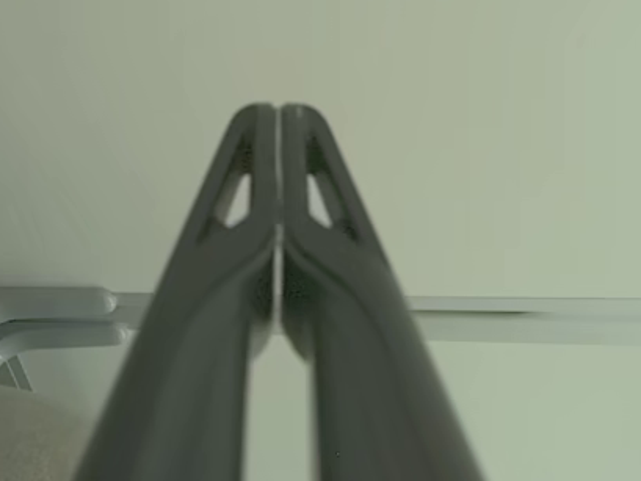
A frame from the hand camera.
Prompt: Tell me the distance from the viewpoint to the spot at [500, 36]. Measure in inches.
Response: 24.9 in

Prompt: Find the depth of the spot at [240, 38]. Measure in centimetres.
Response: 64.0 cm

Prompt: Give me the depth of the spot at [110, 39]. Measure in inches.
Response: 25.3 in

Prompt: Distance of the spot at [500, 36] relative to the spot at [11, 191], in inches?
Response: 20.4 in

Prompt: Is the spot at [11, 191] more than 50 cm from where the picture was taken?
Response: yes

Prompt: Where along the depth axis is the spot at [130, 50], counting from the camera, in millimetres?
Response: 651 mm

